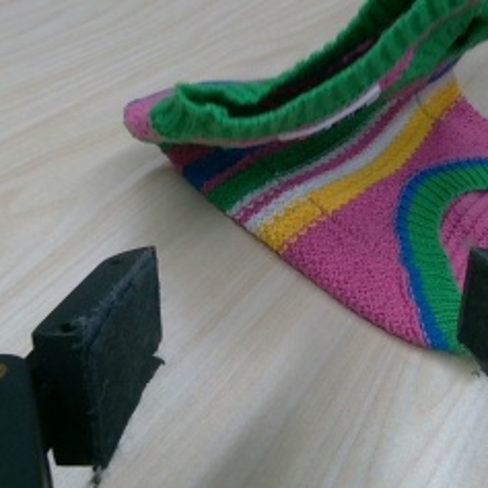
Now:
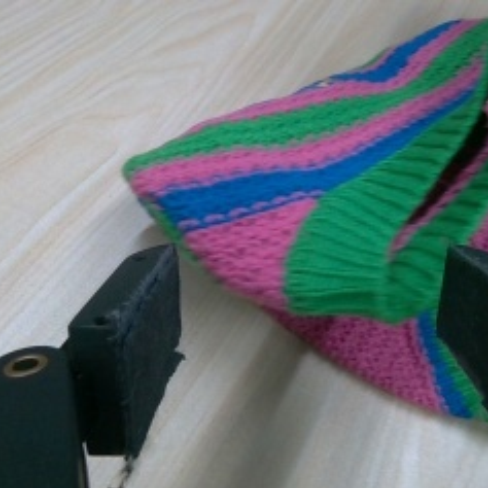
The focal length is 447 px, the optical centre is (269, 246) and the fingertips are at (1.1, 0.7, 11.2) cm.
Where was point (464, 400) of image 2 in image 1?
[443, 336]
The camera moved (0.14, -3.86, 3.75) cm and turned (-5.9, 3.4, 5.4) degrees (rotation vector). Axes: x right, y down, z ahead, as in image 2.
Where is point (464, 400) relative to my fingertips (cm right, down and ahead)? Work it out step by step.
In image 1: (443, 336)
Lens distortion: small
Without the rotation = (443, 336) rotated by (5.9, -3.4, -5.4) degrees = (416, 273)
Disparity in y = 273 - 400 = -127 px
Pixels from centre = 273 - 246 = 27 px
Depth = (focal length * move down - pixels from centre * move ahead) / disparity = (447 * (-3.86) - 27 * 3.75) / (-127) = (-1725.42 - 101.25) / (-127) = -1826.67 / (-127) = 14.4 cm
Right of the camera = (x - centre x) * depth / focal length = (464 - 269) * 14.4 / 447 = 6.3 cm
Down from the camera = (y - centre y) * depth / focal length = (400 - 246) * 14.4 / 447 = 5.0 cm
From the fingertips = (right, down, depth) - fingertips = (6.3, 5.0, 14.4) - (1.1, 0.7, 11.2) = (5.2, 4.3, 3.2) cm
Between the fingers? no
